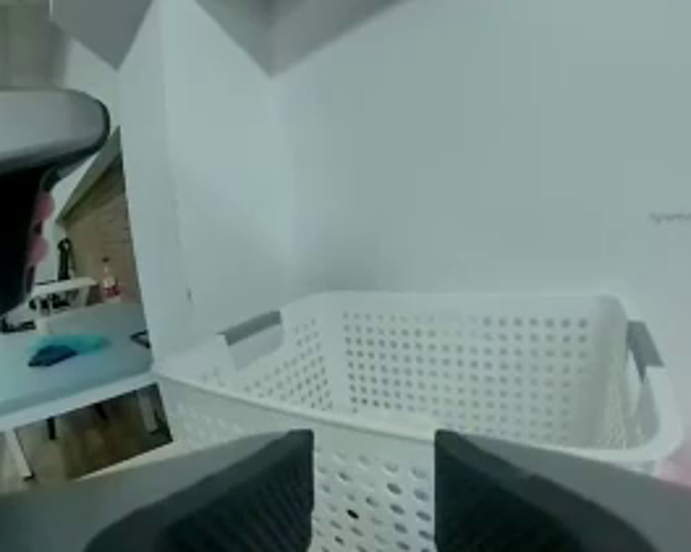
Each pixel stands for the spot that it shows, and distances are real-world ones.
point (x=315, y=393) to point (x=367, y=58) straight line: 43.6 cm.
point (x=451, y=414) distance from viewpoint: 42.9 cm.
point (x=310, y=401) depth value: 46.2 cm.
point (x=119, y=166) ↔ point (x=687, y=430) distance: 203.8 cm.
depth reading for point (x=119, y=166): 165.9 cm.
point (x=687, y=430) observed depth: 28.3 cm.
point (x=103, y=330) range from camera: 130.7 cm.
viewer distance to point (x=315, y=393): 47.0 cm.
